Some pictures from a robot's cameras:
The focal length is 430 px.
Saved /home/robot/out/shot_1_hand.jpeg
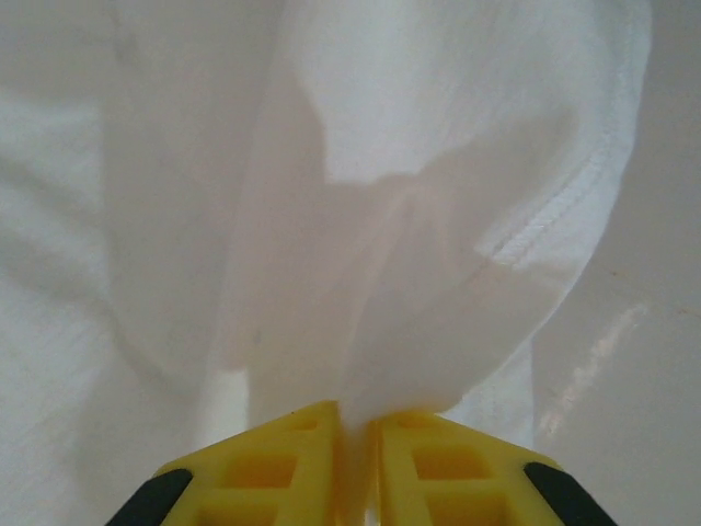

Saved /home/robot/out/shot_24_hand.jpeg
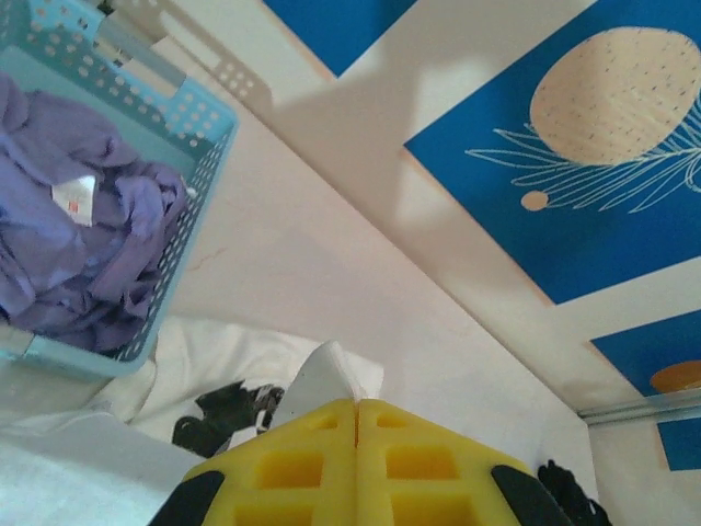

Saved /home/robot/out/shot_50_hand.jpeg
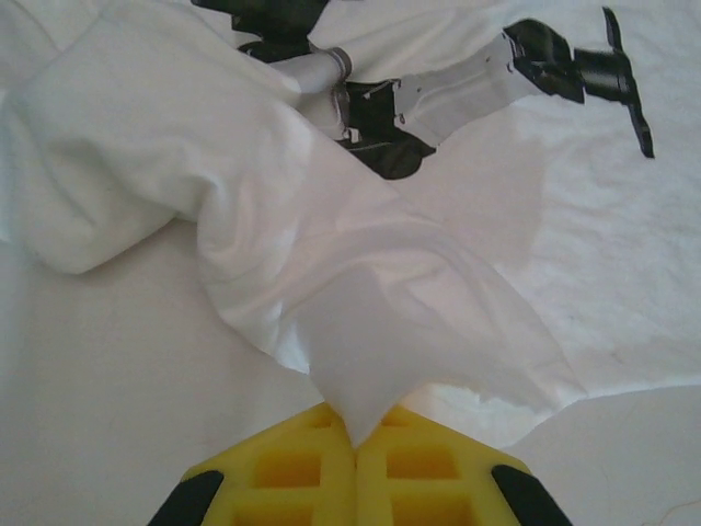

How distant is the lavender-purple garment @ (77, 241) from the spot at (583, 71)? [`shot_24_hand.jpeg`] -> The distance separating the spot at (583, 71) and the lavender-purple garment @ (77, 241) is roughly 527 mm.
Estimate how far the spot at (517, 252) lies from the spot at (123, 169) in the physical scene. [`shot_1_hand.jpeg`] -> As the crow flies, the spot at (123, 169) to the spot at (517, 252) is 128 mm.
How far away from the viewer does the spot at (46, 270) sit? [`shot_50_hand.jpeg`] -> The z-distance from the camera to the spot at (46, 270) is 195 mm.
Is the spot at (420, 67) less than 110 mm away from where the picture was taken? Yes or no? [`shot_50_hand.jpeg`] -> no
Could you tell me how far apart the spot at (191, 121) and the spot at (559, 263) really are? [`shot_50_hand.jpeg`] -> distance from the spot at (191, 121) to the spot at (559, 263) is roughly 208 mm
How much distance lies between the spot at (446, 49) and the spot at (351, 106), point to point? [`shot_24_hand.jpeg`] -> The real-world distance between the spot at (446, 49) and the spot at (351, 106) is approximately 137 mm.
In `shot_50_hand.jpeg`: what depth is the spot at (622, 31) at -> Measured from the camera, the spot at (622, 31) is 303 mm away.
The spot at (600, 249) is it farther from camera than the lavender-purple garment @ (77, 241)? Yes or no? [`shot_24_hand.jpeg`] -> yes
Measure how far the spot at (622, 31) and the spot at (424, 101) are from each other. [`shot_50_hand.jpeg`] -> A straight line from the spot at (622, 31) to the spot at (424, 101) would be 171 mm long.
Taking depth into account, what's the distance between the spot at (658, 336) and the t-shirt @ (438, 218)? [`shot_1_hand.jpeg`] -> As the crow flies, the spot at (658, 336) to the t-shirt @ (438, 218) is 80 mm.
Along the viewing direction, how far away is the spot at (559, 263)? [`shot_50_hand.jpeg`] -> From the lens, the spot at (559, 263) is about 248 mm away.
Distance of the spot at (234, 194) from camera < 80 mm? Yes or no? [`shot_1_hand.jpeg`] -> no
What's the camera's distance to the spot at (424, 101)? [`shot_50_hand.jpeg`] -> From where the picture was taken, the spot at (424, 101) is about 256 mm away.
